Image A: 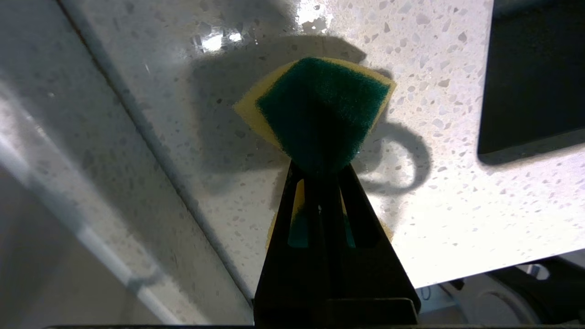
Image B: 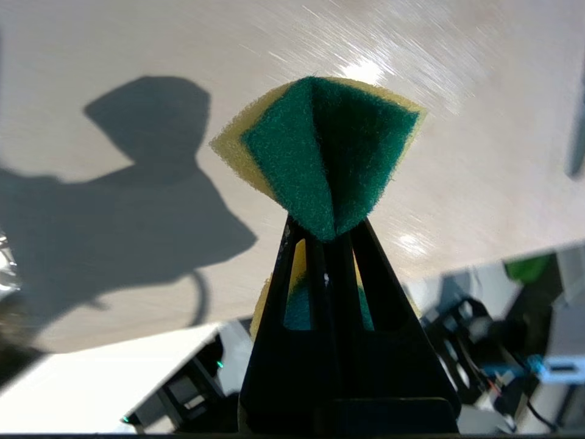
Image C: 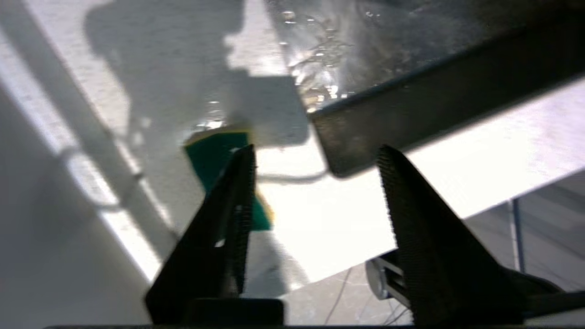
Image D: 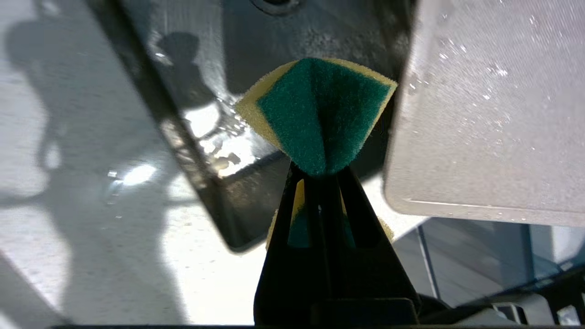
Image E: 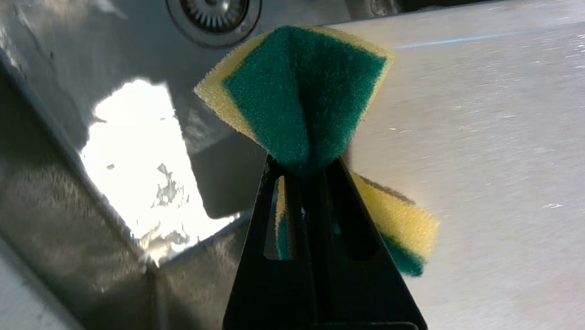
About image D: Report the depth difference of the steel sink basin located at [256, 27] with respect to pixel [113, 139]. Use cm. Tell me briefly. About 23.1 cm further away.
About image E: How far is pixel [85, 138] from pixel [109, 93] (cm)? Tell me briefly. Somewhere around 5.8 cm.
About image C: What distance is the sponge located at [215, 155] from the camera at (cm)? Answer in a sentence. The camera is 24.2 cm from the sponge located at [215, 155].
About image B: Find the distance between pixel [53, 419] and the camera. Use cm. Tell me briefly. Approximately 34.8 cm.
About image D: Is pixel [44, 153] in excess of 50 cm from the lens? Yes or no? No.
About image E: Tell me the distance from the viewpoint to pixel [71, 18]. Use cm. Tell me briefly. About 38.1 cm.
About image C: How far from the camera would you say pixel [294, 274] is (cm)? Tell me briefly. 31.2 cm, roughly.
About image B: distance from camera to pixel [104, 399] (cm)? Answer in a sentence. Its depth is about 37.2 cm.
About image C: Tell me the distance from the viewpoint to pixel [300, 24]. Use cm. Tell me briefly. Around 42.7 cm.
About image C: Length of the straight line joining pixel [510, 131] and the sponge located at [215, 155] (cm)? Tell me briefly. Just about 28.3 cm.
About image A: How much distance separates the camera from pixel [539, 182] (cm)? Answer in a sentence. That's 17.7 cm.
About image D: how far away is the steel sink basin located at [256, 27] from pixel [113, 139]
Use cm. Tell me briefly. Just about 32.6 cm.
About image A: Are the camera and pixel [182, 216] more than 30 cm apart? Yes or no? No.
